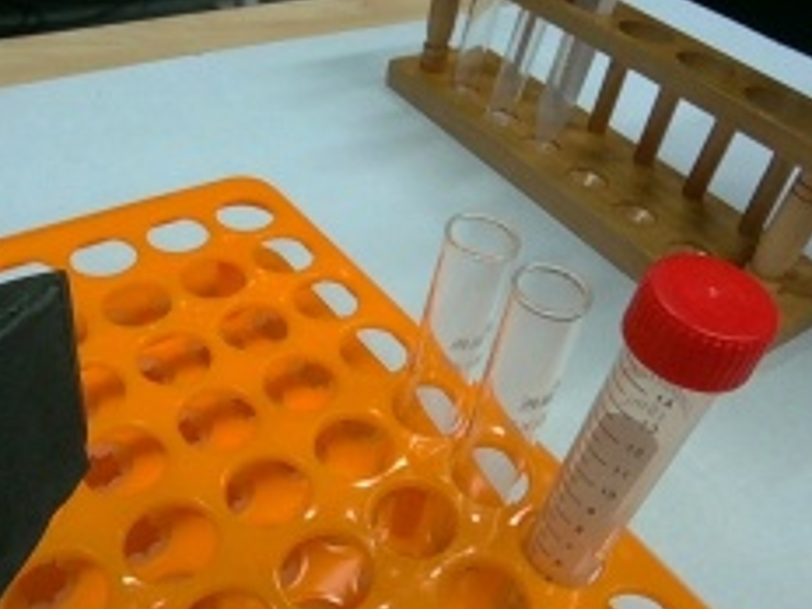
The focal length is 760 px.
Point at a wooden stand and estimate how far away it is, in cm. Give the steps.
Location: (642, 211)
Opposite edges: (572, 224), (673, 28)
Apparent size = sqrt((673 - 572)^2 + (224 - 28)^2) = 220 px
Physical size ≈ 8.8 cm
Depth = focal length * physical size / apparent size = 760 * 8.8 / 220 = 30.4 cm
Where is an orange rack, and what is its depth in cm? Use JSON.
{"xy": [274, 558], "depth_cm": 15.0}
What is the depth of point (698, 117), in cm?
43.8
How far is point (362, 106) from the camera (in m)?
0.40
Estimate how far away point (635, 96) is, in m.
0.45
